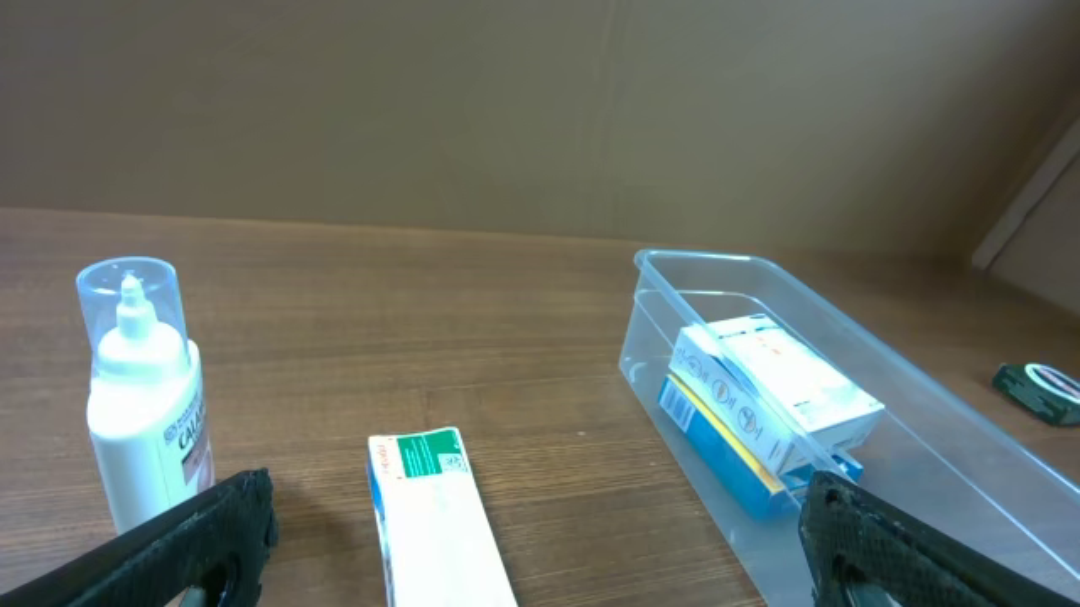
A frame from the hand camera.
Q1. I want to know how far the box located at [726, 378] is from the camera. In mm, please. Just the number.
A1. 332

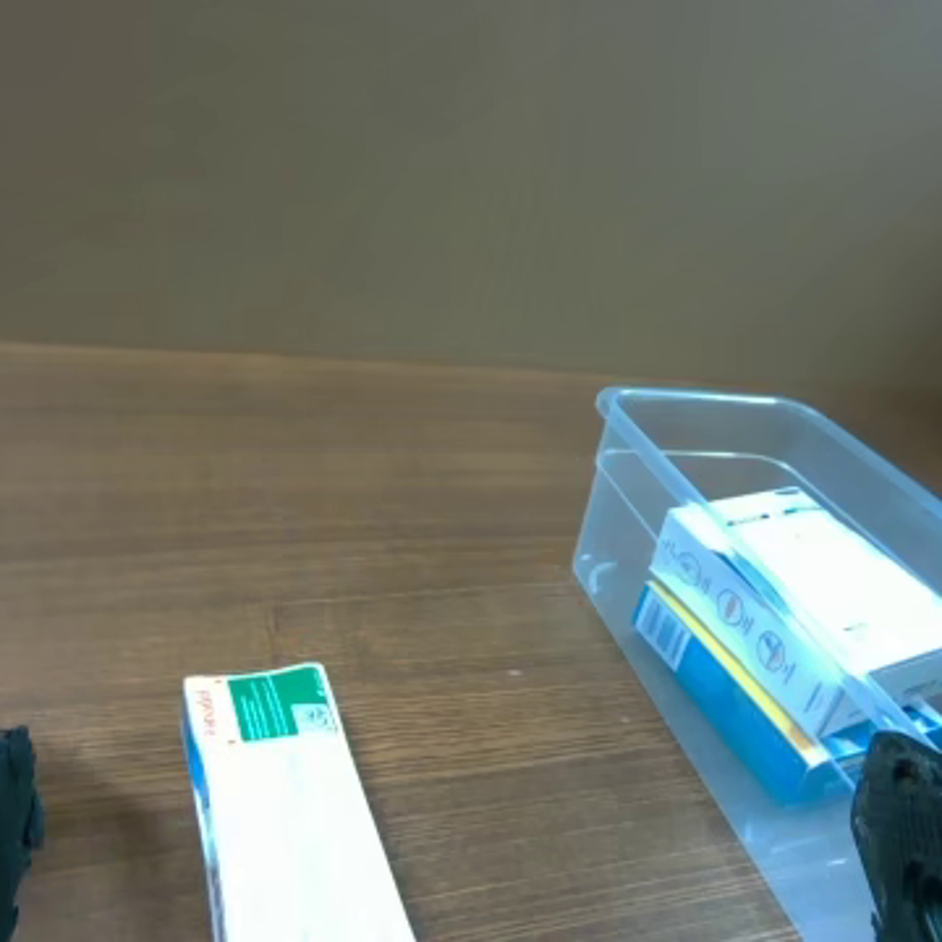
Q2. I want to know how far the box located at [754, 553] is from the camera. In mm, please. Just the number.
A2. 322

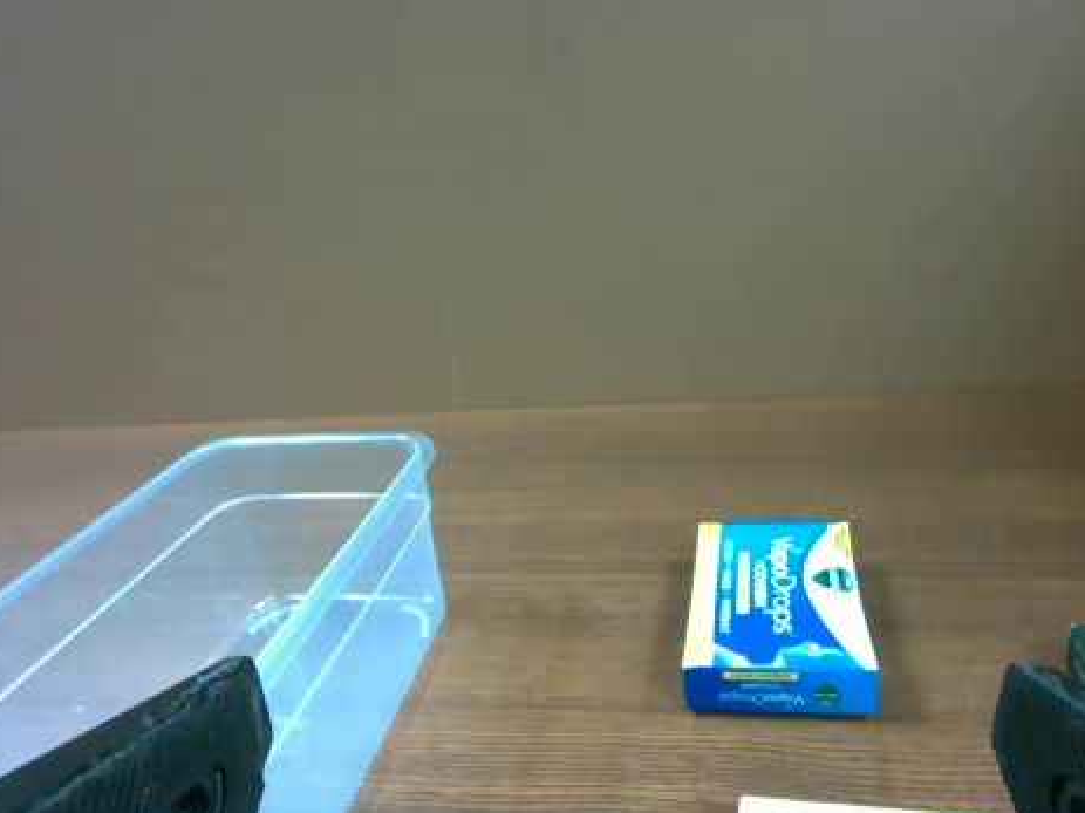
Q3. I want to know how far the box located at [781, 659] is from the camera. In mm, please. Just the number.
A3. 318

